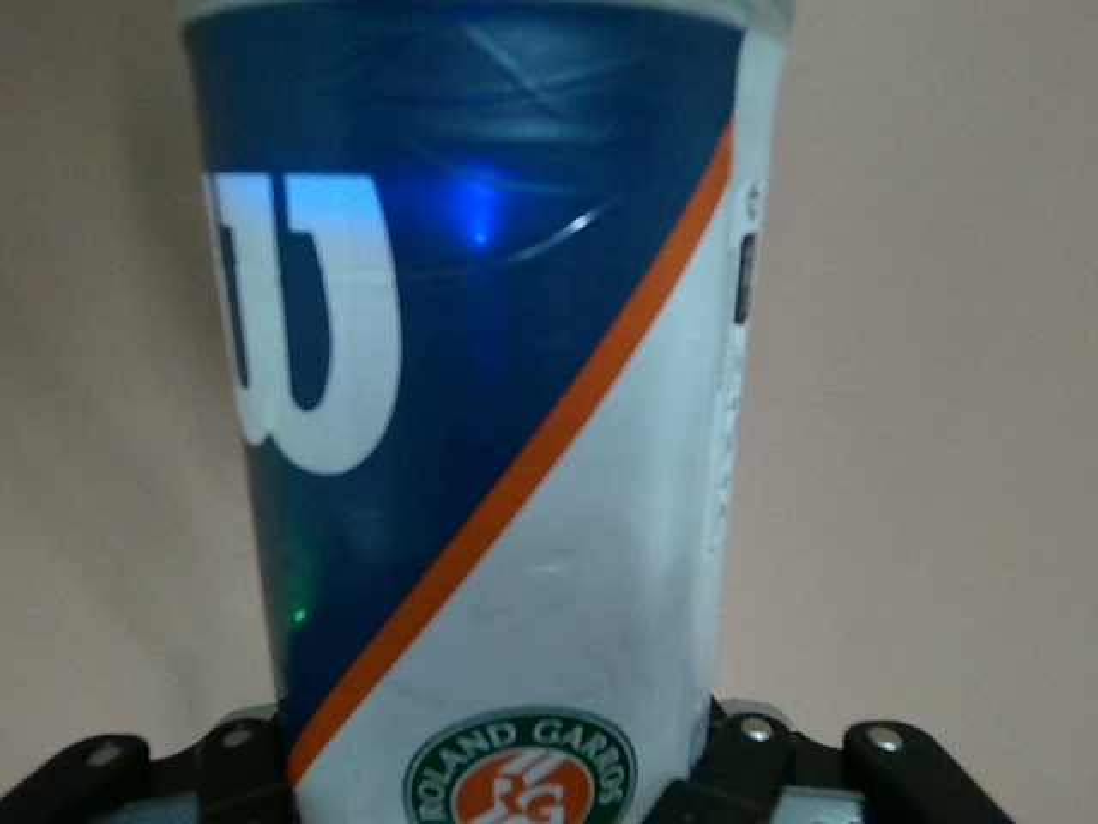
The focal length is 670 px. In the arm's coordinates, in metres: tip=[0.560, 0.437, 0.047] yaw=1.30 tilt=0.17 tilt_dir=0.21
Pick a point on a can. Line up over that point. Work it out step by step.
Can: pixel (486, 206)
Where the gripper would land: (505, 563)
Error right in the picture: about -0.002 m
Error up in the picture: about 0.104 m
Picture right, in the arm's axes = (cos(yaw), sin(yaw)) = (cos(1.30), sin(1.30)) = (0.267, 0.964)
Picture up, in the arm's axes = (-sin(yaw), cos(yaw)) = (-0.964, 0.267)
Move = error right * picture right + error up * picture up = -0.002 * (0.267, 0.964) + 0.104 * (-0.964, 0.267) = (-0.101, 0.026) m
Goal = tip + move = (0.560, 0.437) + (-0.101, 0.026) = (0.459, 0.463) m
Length of the move = sqrt((-0.101)^2 + 0.026^2) = 0.104 m
Lined up already (within 0.02 m)? 0.104 >= 0.02, so no
